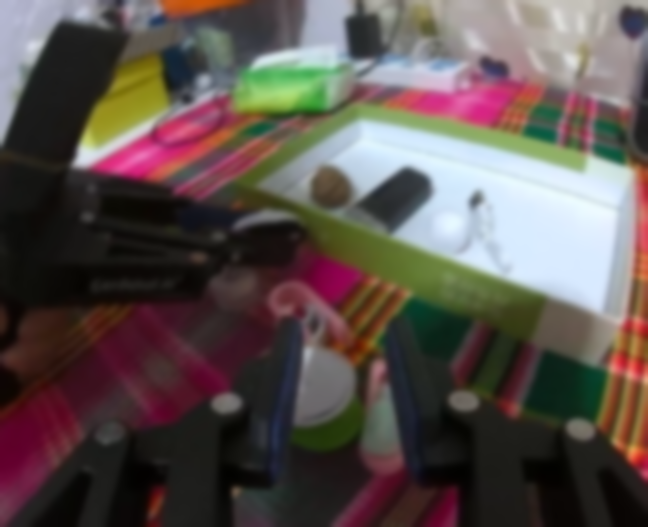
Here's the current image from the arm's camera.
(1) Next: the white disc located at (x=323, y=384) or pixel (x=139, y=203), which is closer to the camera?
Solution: The white disc located at (x=323, y=384)
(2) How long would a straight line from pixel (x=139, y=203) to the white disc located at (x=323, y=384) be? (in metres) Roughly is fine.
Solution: About 0.14 metres
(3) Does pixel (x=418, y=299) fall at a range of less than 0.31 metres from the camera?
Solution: Yes
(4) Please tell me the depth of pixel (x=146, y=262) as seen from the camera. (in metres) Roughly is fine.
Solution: About 0.13 metres
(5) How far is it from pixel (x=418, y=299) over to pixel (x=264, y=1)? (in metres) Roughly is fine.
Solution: About 0.59 metres
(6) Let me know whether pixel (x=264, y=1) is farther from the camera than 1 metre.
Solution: No
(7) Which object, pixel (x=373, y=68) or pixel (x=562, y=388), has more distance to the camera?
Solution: Pixel (x=373, y=68)
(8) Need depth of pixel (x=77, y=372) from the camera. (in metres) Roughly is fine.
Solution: About 0.19 metres
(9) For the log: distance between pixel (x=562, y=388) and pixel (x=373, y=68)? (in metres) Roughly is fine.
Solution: About 0.46 metres
